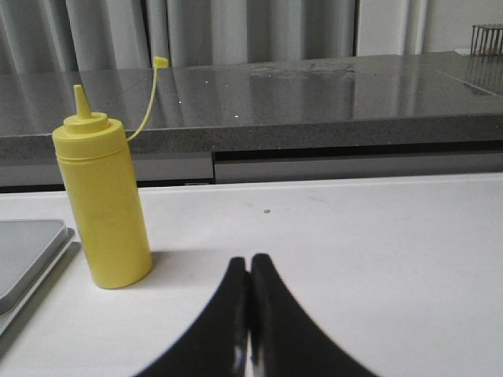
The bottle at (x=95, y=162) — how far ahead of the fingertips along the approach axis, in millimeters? around 222 mm
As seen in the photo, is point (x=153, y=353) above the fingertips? no
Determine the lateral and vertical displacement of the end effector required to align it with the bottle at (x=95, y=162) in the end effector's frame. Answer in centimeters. 13.8 cm left, 3.4 cm down
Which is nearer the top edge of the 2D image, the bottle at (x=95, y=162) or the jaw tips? the bottle at (x=95, y=162)
